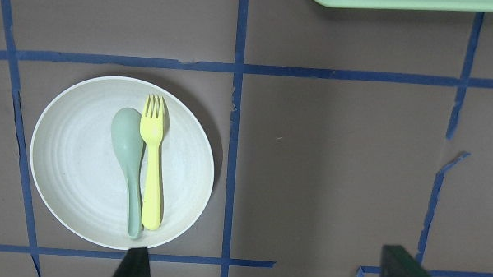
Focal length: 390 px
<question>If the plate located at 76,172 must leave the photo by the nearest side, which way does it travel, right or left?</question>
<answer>left</answer>
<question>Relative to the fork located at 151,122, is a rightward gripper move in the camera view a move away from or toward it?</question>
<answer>away from</answer>
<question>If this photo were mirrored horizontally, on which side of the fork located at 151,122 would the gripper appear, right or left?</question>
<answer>left</answer>
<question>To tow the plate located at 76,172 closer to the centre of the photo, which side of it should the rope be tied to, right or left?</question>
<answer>right</answer>
